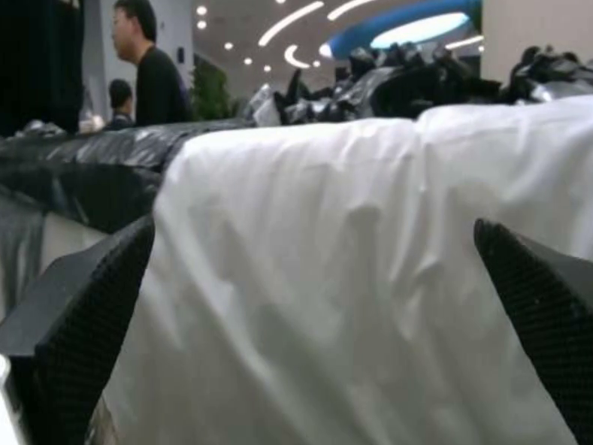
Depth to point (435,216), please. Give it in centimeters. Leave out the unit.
31.1
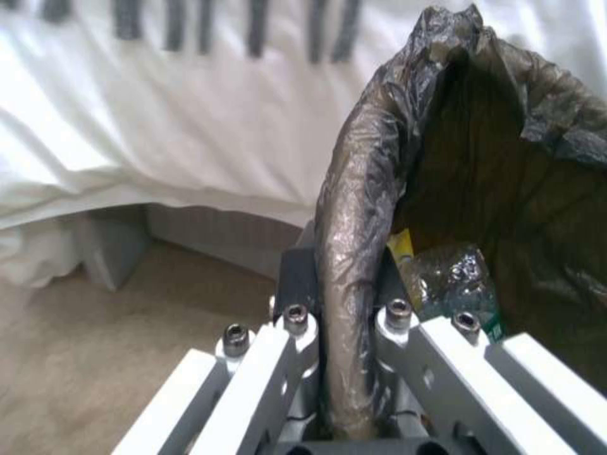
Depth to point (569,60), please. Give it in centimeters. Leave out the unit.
26.1
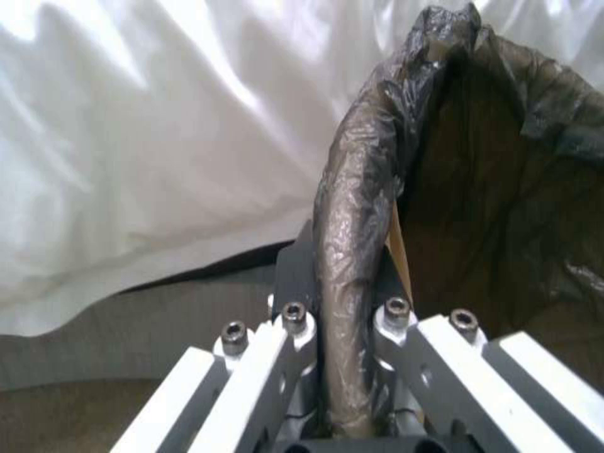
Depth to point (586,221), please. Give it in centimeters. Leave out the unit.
17.1
